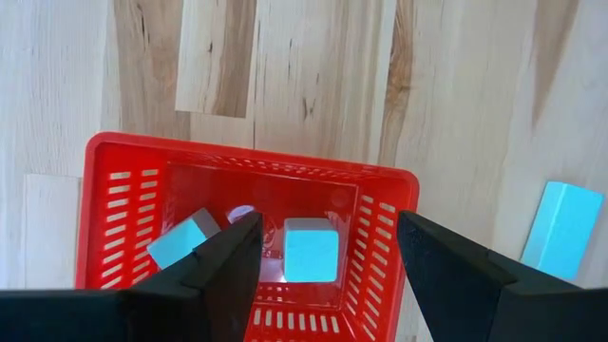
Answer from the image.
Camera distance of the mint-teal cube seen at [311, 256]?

16.9 centimeters.

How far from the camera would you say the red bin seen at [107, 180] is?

14.4 centimeters.

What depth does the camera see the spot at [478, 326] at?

6.5 centimeters.

